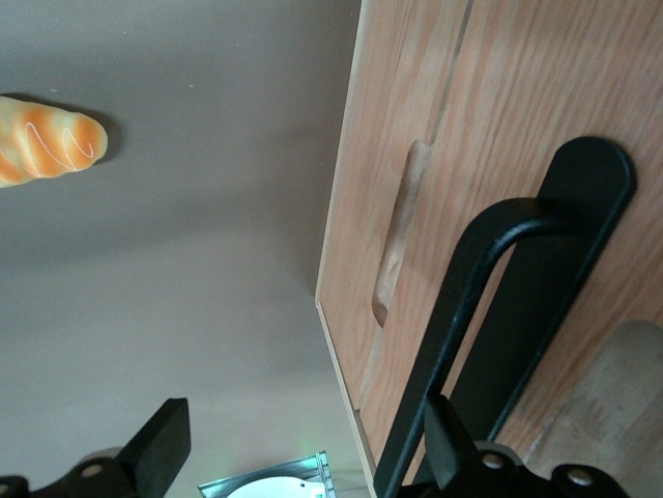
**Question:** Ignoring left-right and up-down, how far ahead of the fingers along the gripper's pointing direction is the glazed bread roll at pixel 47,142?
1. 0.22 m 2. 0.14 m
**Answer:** 2

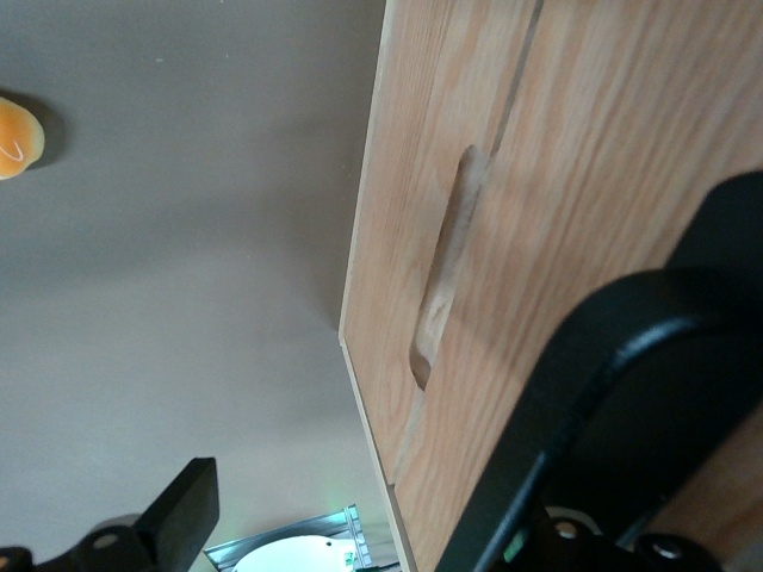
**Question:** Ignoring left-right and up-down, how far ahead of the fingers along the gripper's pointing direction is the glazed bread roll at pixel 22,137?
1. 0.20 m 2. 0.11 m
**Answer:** 2

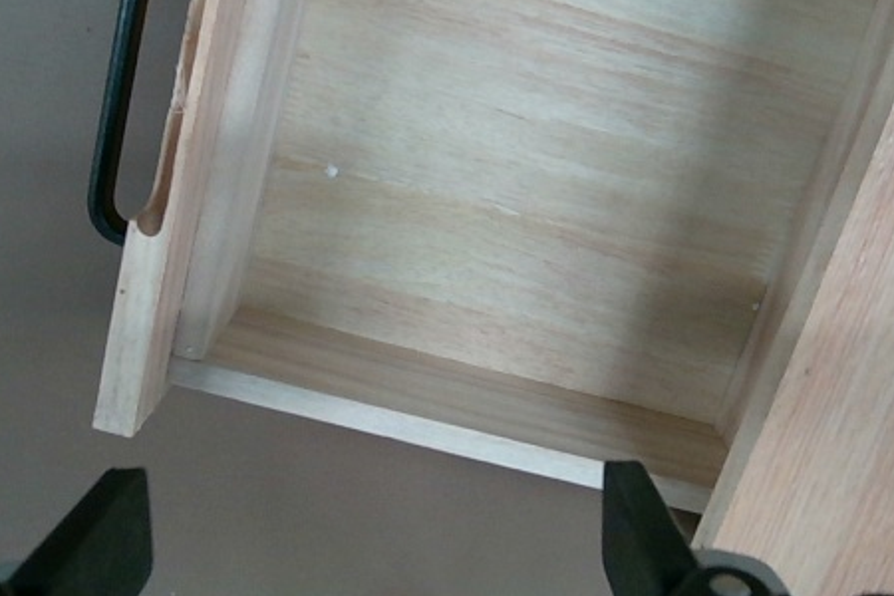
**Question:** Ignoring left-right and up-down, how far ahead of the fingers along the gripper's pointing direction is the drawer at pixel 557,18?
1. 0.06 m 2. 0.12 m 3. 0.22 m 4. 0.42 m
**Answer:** 3

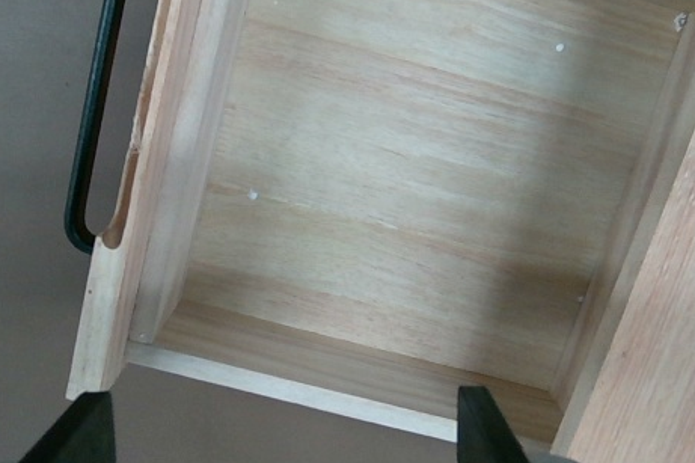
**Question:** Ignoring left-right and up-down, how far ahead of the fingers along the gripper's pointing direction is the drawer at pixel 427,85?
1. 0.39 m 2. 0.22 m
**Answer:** 2

